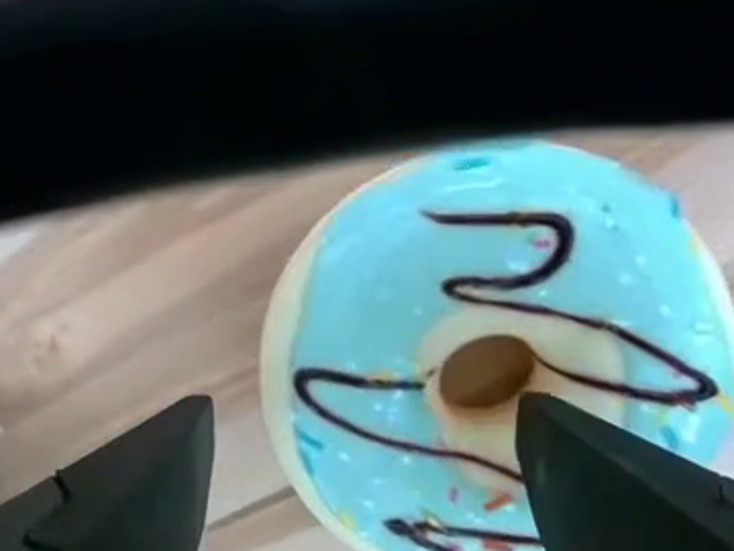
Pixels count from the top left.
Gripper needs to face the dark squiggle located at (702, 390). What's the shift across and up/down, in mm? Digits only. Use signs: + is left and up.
[-54, 7]
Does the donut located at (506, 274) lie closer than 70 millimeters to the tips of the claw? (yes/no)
Yes
